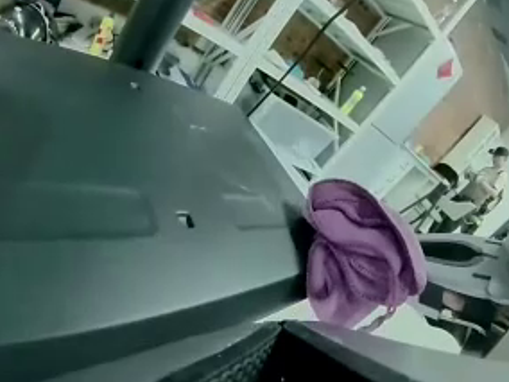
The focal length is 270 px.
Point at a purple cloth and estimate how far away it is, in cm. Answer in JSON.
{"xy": [364, 260], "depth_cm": 18.2}
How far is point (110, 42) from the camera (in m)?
1.153
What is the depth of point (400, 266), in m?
0.169
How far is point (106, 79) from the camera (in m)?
0.189
